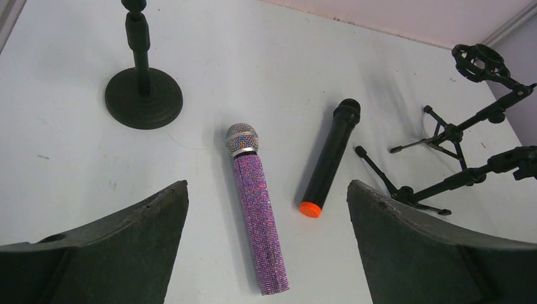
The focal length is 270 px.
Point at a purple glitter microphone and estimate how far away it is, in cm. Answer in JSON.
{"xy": [241, 136], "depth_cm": 39.4}
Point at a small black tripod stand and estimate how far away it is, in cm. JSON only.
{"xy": [519, 158], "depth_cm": 30.8}
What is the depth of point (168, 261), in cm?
11.9
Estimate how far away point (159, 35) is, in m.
0.489
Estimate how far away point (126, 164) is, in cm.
36.9
